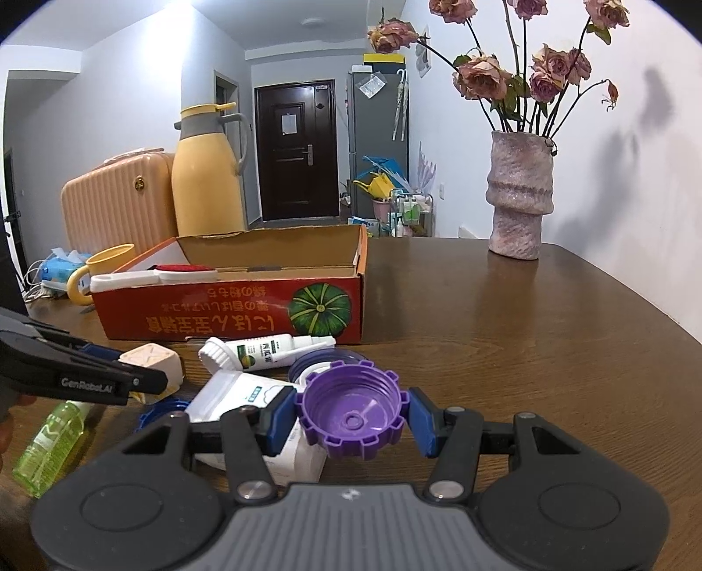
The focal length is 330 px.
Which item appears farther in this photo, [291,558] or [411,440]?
[411,440]

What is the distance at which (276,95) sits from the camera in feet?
12.675

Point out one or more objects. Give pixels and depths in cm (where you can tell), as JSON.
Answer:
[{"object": "brown table", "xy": [527, 352], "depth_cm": 29.6}, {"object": "purple notched cap", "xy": [353, 409], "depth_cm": 14.5}, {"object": "green bottle", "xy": [53, 439]}]

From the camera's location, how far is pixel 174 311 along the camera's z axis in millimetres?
306

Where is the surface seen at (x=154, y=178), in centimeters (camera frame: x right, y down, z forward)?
(-38.0, -26.6, 50.4)

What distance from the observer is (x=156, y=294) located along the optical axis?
0.966ft

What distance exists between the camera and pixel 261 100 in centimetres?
389.1

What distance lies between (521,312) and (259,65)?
16.799 ft

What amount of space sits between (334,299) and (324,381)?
6.05 inches

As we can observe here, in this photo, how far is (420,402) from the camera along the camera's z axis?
0.391ft

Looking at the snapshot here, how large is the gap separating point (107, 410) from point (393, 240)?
591mm

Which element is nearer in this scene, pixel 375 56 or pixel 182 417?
pixel 182 417

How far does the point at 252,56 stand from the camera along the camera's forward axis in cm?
334.7

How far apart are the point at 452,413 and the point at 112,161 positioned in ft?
2.696

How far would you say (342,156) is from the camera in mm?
4287

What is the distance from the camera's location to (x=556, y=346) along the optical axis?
300 mm

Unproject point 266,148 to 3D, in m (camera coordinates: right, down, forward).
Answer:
(-1.253, -2.470, 4.225)

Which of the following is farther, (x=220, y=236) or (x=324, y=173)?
(x=324, y=173)
